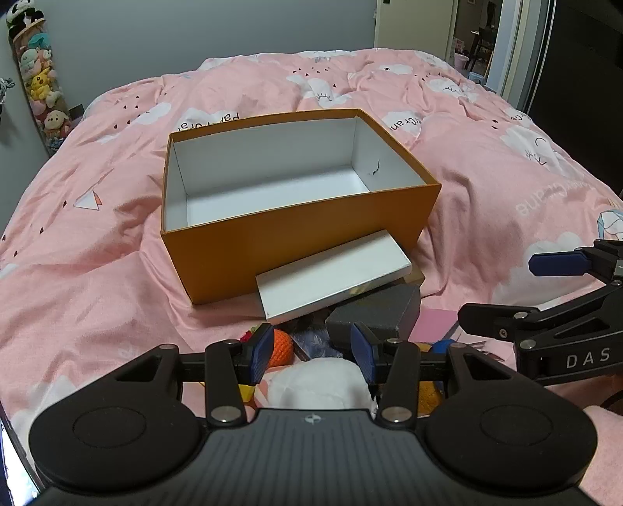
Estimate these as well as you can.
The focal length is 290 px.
(1) Give the doorway's coordinates in the camera frame, in centimeters, with axes x right, y down, z forward.
Solution: [250.1, -349.9, 296.1]
(2) Relative to the camera, what is the 3D location of the white plush? Give three values in centimeters along the axes x right, y down, z forward.
Solution: [0.6, 9.3, 20.0]
